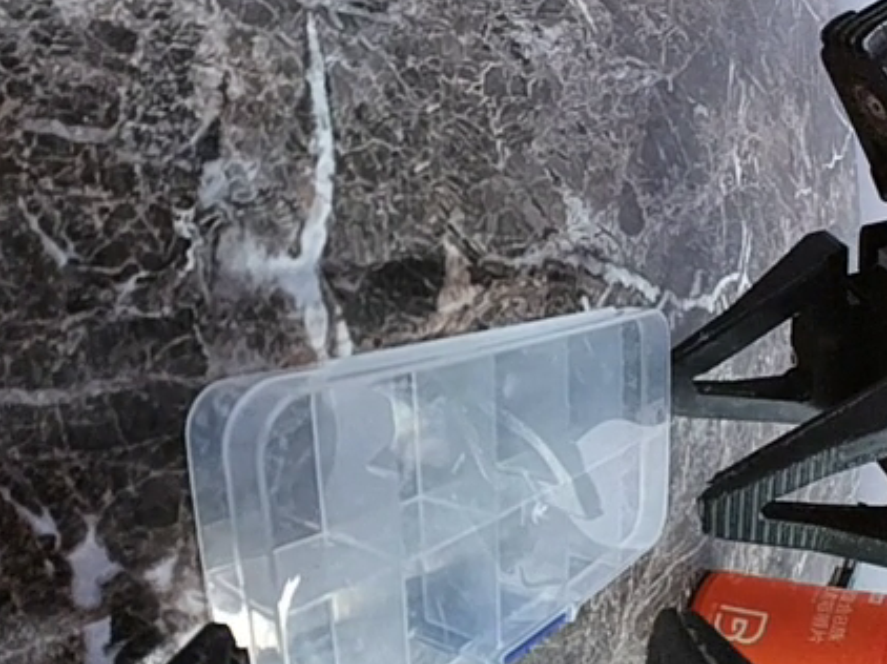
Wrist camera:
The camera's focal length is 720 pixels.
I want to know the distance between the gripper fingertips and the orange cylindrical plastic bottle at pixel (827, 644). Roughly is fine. 8 inches
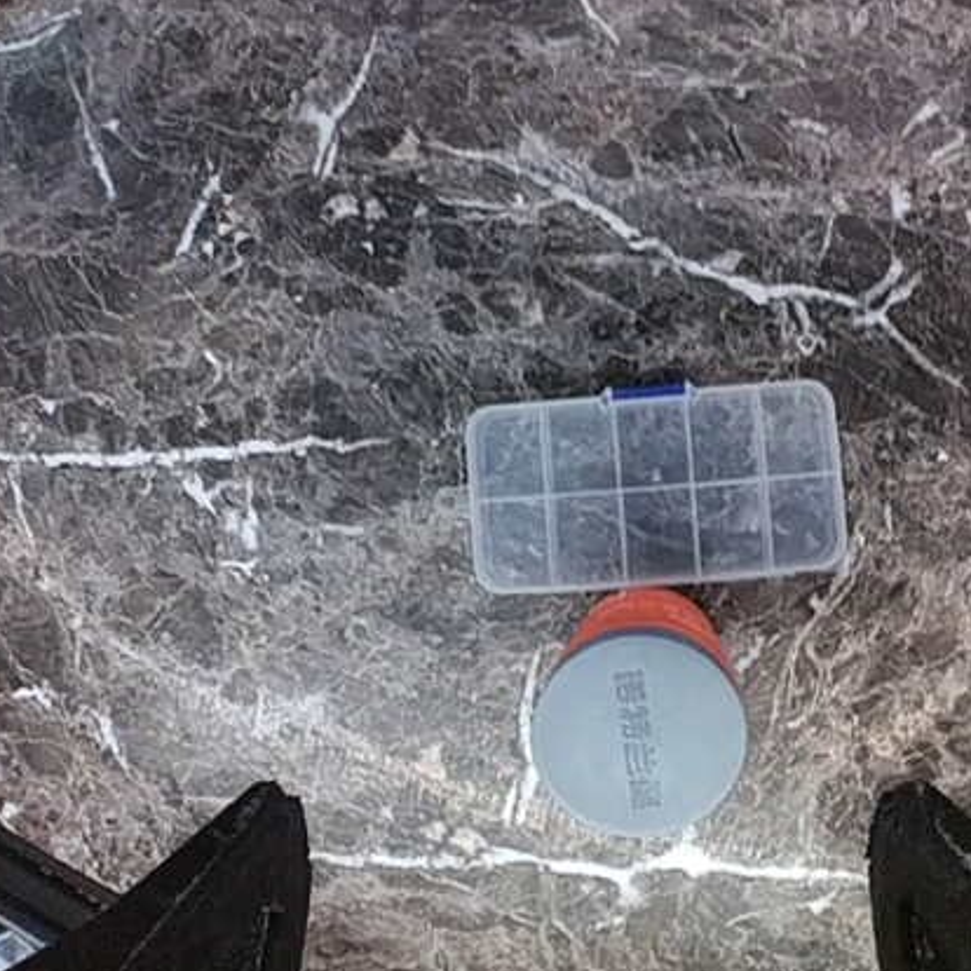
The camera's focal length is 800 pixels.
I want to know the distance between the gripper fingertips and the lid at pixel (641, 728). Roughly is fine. 3 inches
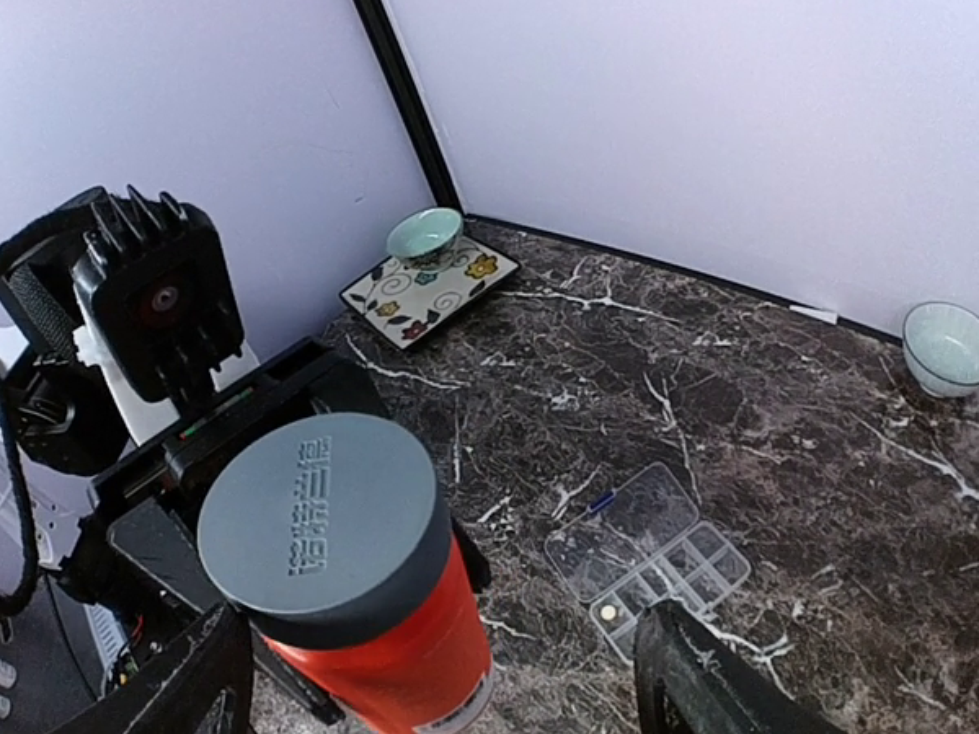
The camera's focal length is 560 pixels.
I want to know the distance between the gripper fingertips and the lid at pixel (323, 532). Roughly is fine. 1 inch
